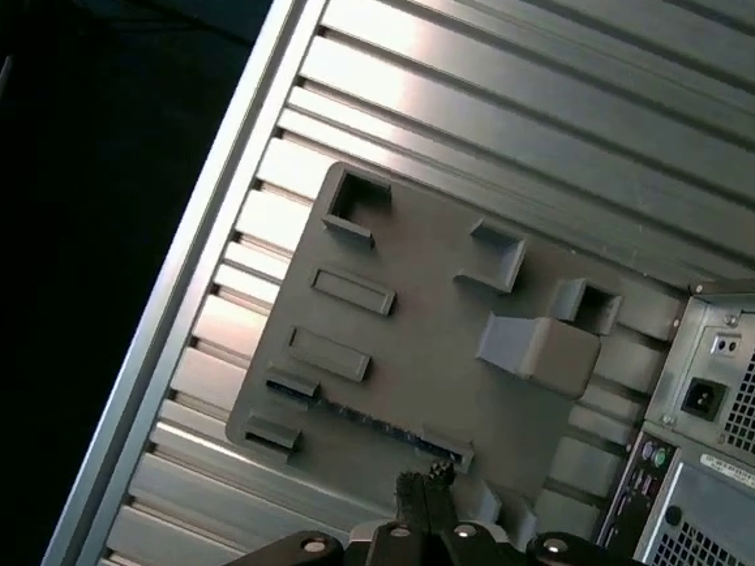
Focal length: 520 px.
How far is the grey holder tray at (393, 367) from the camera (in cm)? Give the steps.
Actual size ≈ 21.5 cm
Edge pixels: (278, 297), (567, 413)
Apparent size = √((567 − 278)² + (413 − 297)²) = 311 px
Depth = focal length × actual size / apparent size = 520 × 21.5 / 311 = 35.9 cm
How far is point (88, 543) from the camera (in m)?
0.355
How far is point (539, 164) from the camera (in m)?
0.366
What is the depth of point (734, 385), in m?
0.303
